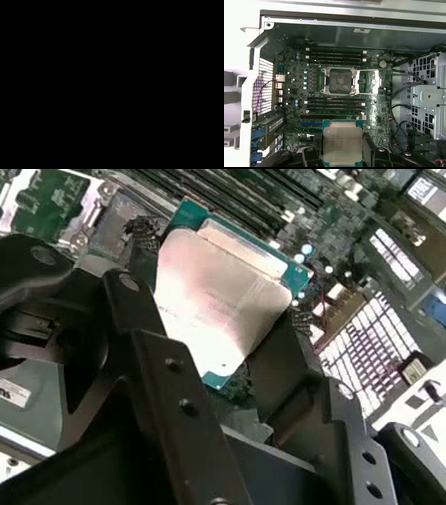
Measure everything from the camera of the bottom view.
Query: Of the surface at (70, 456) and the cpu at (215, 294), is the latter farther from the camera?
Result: yes
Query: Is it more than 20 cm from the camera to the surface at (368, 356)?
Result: yes
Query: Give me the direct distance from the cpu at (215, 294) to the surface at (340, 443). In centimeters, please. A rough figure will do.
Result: 6 cm
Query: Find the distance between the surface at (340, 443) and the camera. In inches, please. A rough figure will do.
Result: 4 in
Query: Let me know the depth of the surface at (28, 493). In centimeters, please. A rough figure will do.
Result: 6 cm
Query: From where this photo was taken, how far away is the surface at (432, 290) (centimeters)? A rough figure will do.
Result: 27 cm
